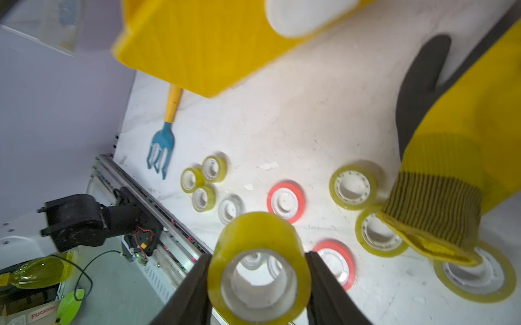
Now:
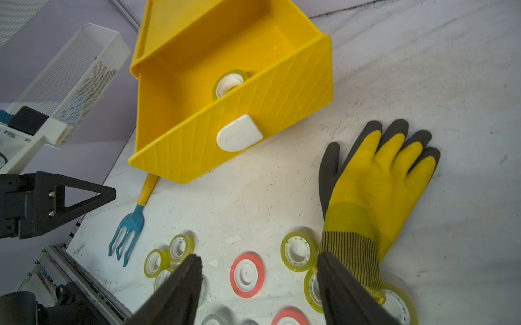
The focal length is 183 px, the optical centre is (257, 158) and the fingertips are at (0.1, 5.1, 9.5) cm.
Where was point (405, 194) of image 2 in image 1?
out of view
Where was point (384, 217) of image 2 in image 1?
[508, 159]
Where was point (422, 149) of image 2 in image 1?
out of view
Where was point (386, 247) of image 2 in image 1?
[497, 200]
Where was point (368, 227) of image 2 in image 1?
[479, 172]
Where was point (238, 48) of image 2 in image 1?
out of view
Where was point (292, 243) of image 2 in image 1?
[345, 178]
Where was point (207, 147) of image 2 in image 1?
[245, 28]
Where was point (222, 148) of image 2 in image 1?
[275, 29]
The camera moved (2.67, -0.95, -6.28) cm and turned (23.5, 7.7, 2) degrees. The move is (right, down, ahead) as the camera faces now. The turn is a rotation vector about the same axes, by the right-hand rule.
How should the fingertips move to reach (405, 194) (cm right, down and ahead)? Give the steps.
Match in image 1: out of view, so can't triangulate
Depth ≈ 22.4 cm
Right of the camera ≈ 18.2 cm
Down from the camera ≈ 4.2 cm
From the fingertips = (right, down, depth) - fingertips = (18.2, 4.2, 22.4) - (0.1, 5.1, 9.5) = (18.1, -0.9, 12.9) cm
Would the fingertips close on that exact spot? no
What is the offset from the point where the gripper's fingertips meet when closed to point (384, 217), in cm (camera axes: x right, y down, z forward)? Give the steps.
Match in image 1: (508, 159)
Lens distortion: small
With the camera's turn undone = (508, 159) rotated by (-23.5, -7.7, -2) degrees = (464, 224)
Shift in x = 464 - 384 = 80 px
Pixels from centre = 464 - 257 = 207 px
Depth = (focal length · move right - pixels from centre · move ahead) / shift = (183 · 2.67 - 207 · (-6.28)) / 80 = (488.61 - (-1299.96)) / 80 = 1788.57 / 80 = 22.4 cm
Right of the camera ≈ 15.6 cm
Down from the camera ≈ 6.7 cm
From the fingertips = (right, down, depth) - fingertips = (15.6, 6.7, 22.4) - (0.1, 5.1, 9.5) = (15.5, 1.6, 12.9) cm
Would the fingertips close on that exact spot? no
